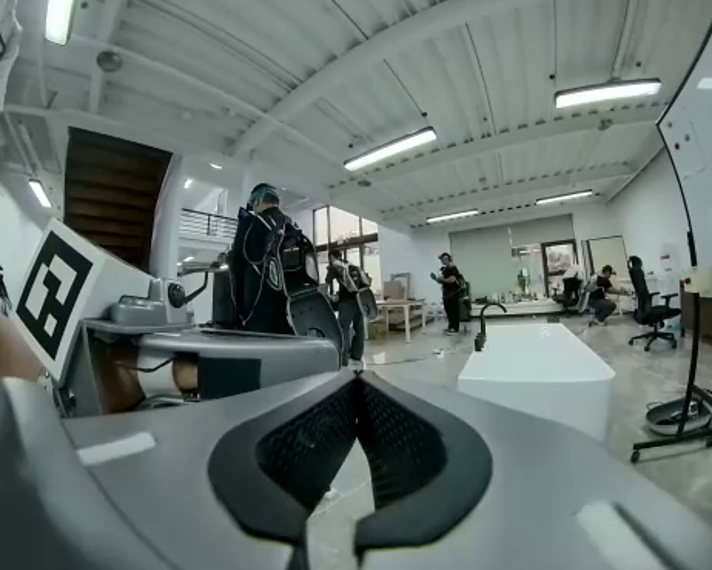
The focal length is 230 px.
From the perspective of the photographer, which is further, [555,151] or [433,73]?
[555,151]

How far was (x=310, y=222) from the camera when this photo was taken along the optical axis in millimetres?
5251

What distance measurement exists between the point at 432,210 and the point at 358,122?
9.640ft

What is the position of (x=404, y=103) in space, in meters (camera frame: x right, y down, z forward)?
(0.478, -1.807, 1.912)

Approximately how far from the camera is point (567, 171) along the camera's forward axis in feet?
9.509

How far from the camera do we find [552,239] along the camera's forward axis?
441.8 cm

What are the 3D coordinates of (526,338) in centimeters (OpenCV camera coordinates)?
(123.1, 40.5, 144.9)

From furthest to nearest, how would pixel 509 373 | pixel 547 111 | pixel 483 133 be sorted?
pixel 483 133, pixel 547 111, pixel 509 373

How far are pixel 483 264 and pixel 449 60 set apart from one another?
187.07 inches

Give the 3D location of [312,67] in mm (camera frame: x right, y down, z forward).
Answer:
(-380, -1784, 1445)

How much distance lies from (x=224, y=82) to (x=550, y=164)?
4532 millimetres

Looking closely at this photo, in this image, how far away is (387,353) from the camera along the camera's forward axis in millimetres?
3398

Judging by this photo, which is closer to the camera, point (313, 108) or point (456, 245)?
point (313, 108)

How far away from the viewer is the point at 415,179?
11.895 ft

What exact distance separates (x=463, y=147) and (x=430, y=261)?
306.7 centimetres

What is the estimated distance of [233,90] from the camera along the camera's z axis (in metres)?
1.580

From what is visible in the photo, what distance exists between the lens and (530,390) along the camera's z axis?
2.567 feet

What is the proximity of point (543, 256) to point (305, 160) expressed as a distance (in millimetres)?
5506

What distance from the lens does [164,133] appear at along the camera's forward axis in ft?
5.707

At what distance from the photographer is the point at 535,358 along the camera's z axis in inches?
40.76

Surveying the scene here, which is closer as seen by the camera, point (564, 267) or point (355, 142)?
point (355, 142)

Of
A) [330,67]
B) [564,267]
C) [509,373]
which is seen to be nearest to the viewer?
[509,373]

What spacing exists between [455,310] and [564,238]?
3380mm
